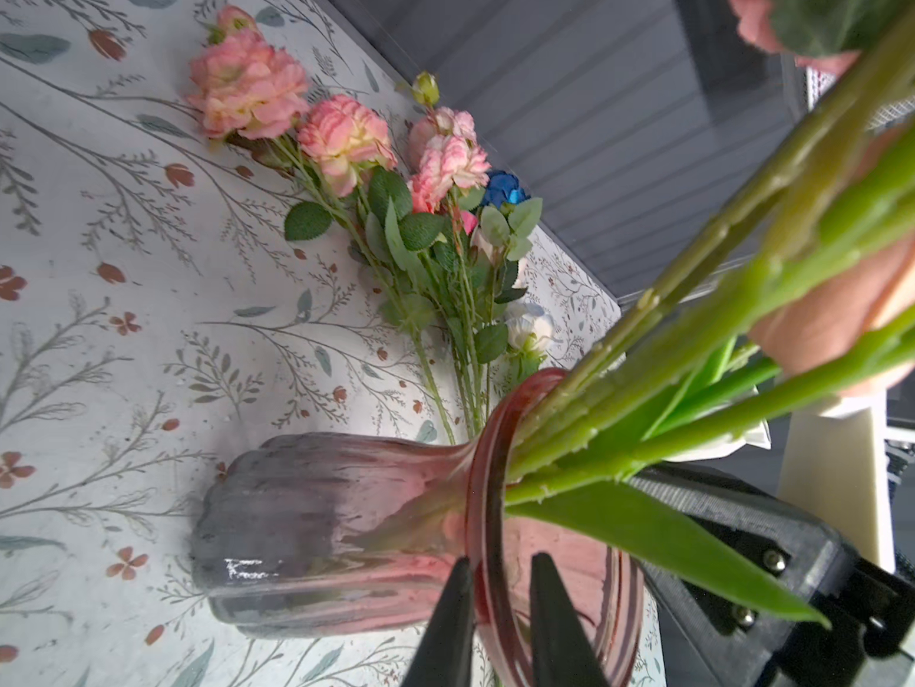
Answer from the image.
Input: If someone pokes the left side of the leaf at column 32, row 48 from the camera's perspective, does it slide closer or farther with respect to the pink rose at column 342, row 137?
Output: closer
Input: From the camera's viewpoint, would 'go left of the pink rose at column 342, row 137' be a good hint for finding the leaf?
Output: yes
